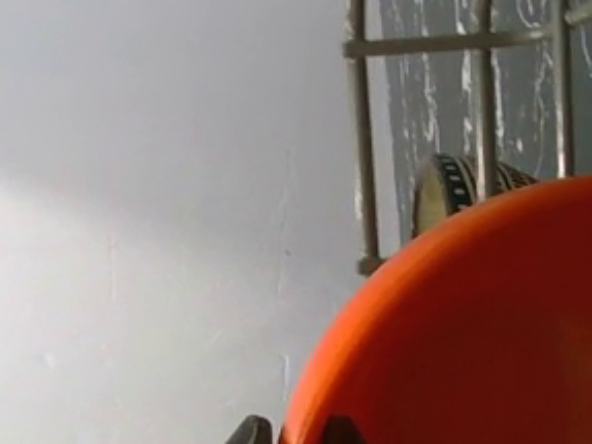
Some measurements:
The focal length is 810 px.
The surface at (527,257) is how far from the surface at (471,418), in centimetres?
3.6 centimetres
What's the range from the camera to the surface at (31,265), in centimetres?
92.4 centimetres
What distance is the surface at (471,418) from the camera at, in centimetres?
15.8 centimetres
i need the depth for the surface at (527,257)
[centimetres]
14.5 centimetres
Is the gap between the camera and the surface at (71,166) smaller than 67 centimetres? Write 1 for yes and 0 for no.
0
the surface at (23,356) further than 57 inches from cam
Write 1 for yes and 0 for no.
0
